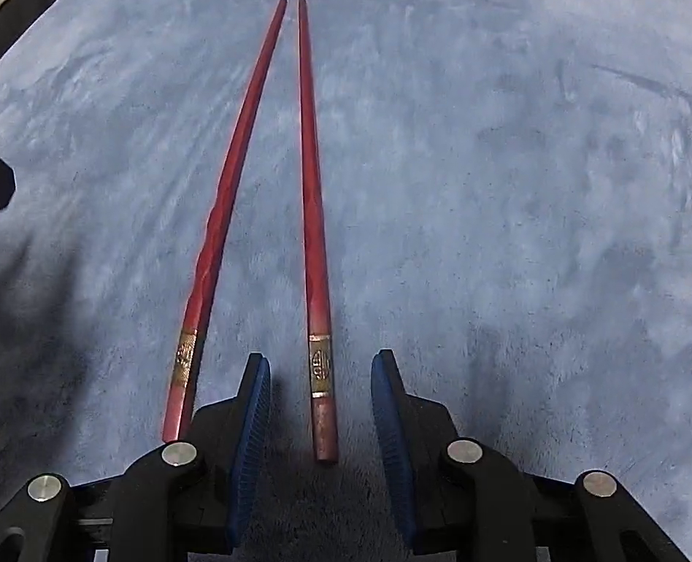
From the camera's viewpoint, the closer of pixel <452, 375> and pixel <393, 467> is pixel <393, 467>.
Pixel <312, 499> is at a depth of 126 mm.
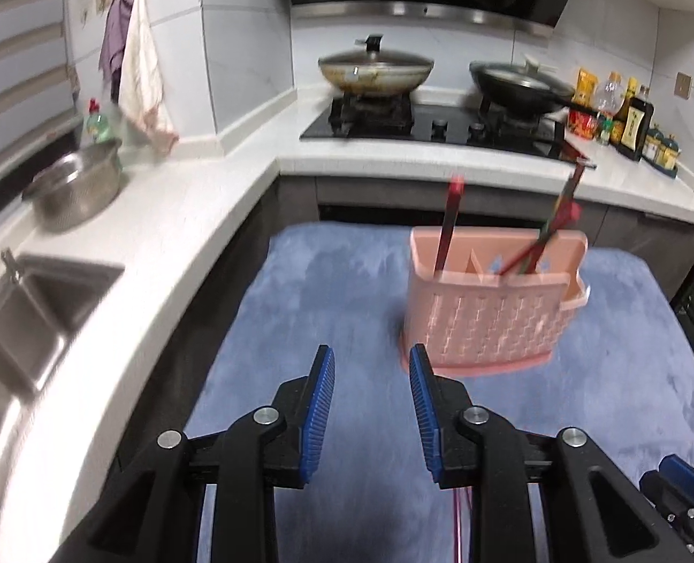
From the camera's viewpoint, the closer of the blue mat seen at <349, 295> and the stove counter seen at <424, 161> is the blue mat.
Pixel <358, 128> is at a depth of 767 mm.
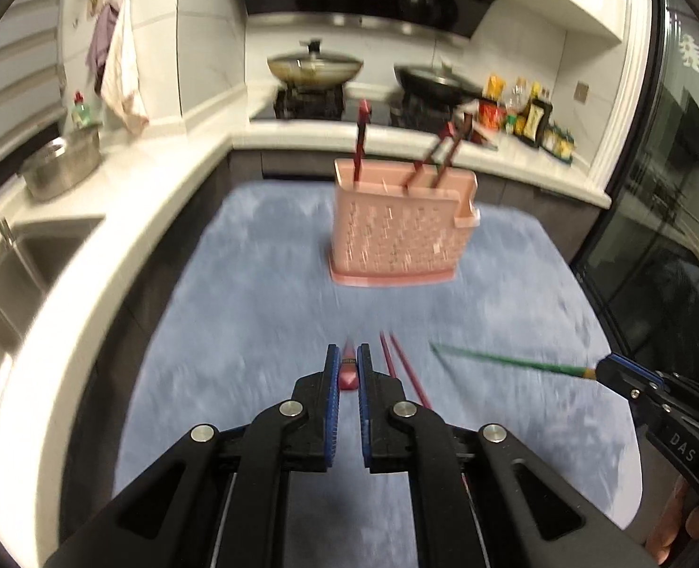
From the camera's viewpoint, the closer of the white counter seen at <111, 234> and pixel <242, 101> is the white counter seen at <111, 234>.
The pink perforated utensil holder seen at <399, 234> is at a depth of 337 mm.
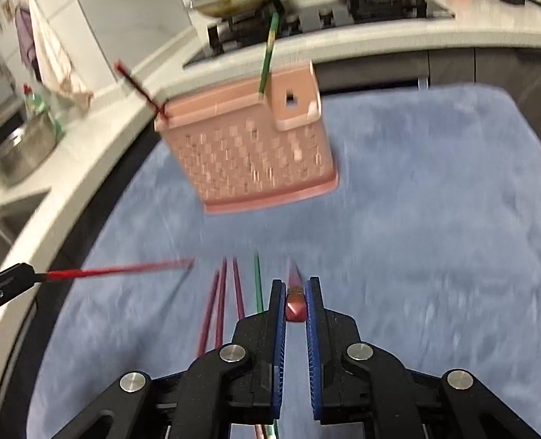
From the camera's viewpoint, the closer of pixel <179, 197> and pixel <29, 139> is pixel <179, 197>.
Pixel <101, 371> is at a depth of 321 mm.
